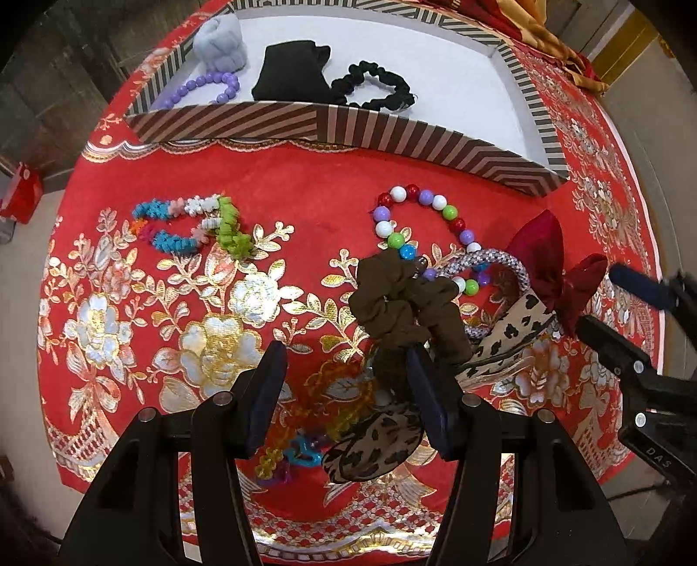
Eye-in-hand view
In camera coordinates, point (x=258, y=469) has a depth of 10.8 cm.
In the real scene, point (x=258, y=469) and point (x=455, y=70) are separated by 35.6 cm, point to point.
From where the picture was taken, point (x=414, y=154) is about 15.5 cm away.
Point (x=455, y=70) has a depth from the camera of 18.9 cm.
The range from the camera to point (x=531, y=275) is 13.1 cm.
